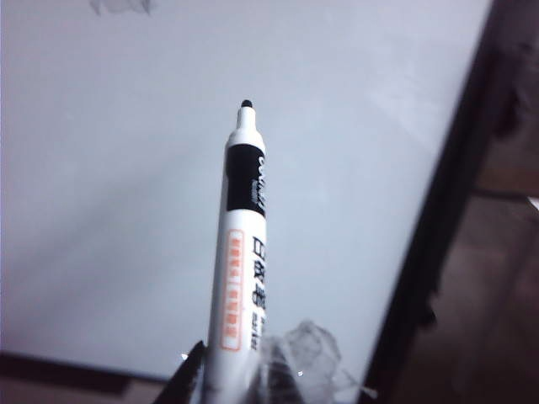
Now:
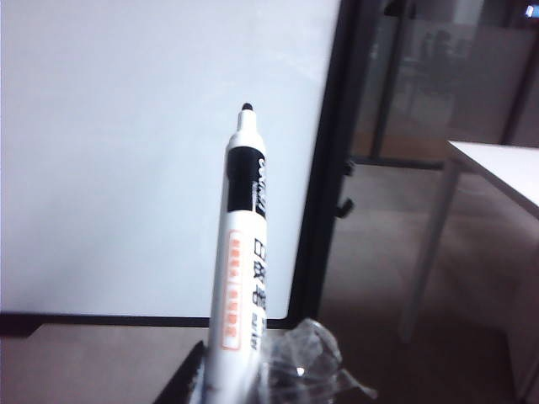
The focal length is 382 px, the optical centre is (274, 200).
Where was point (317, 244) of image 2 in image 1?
[396, 351]
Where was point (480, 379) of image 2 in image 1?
out of view
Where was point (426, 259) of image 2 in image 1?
[493, 315]
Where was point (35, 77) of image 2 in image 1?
[156, 190]
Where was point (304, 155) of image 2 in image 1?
[392, 268]
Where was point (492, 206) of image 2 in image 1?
out of view
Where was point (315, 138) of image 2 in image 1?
[405, 255]
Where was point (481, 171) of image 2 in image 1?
out of view
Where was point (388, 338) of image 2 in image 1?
[443, 387]
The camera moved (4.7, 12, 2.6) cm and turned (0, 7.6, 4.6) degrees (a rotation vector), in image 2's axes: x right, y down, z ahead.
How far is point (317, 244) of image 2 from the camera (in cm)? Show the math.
Same point in image 1: (396, 351)
Lens distortion: small
With the camera's turn undone = (396, 351) rotated by (0, -7.6, -4.6) degrees = (353, 338)
Parallax in y = 338 - 244 = 94 px
Pixels from centre = 338 - 200 = 138 px
Depth = (focal length * move down - pixels from centre * move ahead) / parallax = (382 * 12 - 138 * 2.6) / 94 = (4584 - 358.8) / 94 = 4225.2 / 94 = 44.9 cm
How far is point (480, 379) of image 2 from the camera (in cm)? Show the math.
Same point in image 1: out of view, so can't triangulate
Depth by eye ~ 132.1 cm
